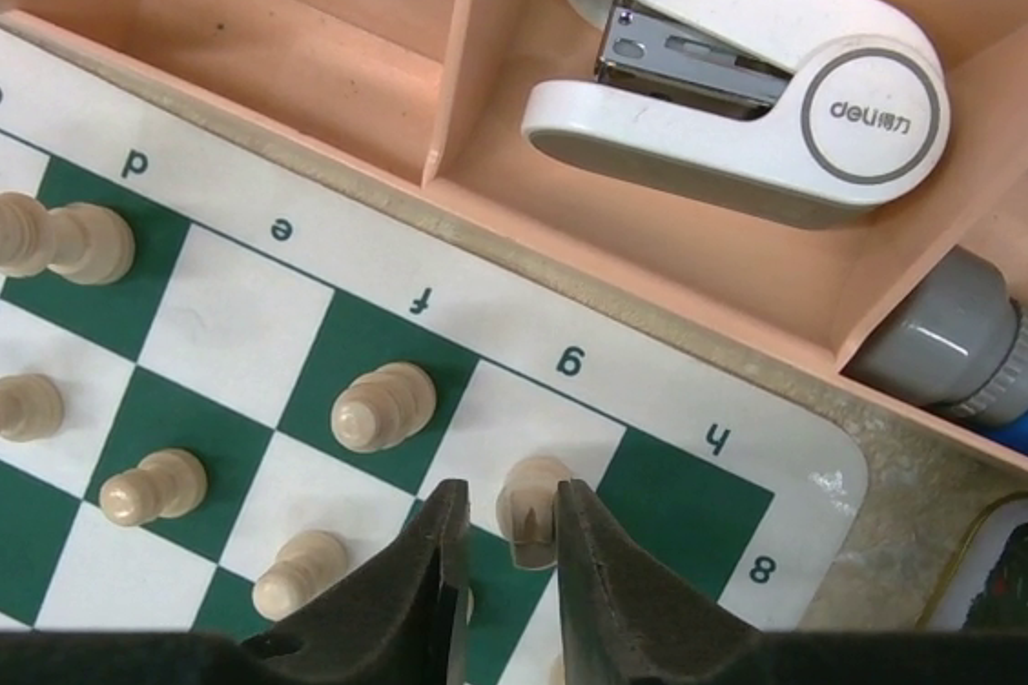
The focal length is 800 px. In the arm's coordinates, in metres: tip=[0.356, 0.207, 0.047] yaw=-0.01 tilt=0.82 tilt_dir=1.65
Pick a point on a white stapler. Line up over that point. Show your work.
White stapler: pixel (760, 106)
Spot straight below the gripper: (526, 472)
Error right in the picture: about 0.042 m
Error up in the picture: about 0.066 m
Picture right, in the arm's axes = (cos(yaw), sin(yaw)) = (cos(-0.01), sin(-0.01)) = (1.000, -0.010)
Picture up, in the arm's axes = (-sin(yaw), cos(yaw)) = (0.010, 1.000)
Move = error right * picture right + error up * picture up = 0.042 * (1.000, -0.010) + 0.066 * (0.010, 1.000) = (0.043, 0.066) m
Target = tip + move = (0.356, 0.207) + (0.043, 0.066) = (0.399, 0.273) m
Length of the move = sqrt(0.043^2 + 0.066^2) = 0.079 m
Lined up already (within 0.02 m)? 0.079 >= 0.02, so no
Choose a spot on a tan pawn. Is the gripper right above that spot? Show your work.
Tan pawn: pixel (10, 410)
Spot straight below the gripper: (526, 472)
Error right in the picture: about -0.116 m
Error up in the picture: about 0.014 m
Picture right, in the arm's axes = (cos(yaw), sin(yaw)) = (cos(-0.01), sin(-0.01)) = (1.000, -0.010)
Picture up, in the arm's axes = (-sin(yaw), cos(yaw)) = (0.010, 1.000)
Move = error right * picture right + error up * picture up = -0.116 * (1.000, -0.010) + 0.014 * (0.010, 1.000) = (-0.116, 0.015) m
Target = tip + move = (0.356, 0.207) + (-0.116, 0.015) = (0.240, 0.222) m
Length of the move = sqrt((-0.116)^2 + 0.015^2) = 0.117 m
Lined up (within 0.02 m)? 0.117 >= 0.02, so no
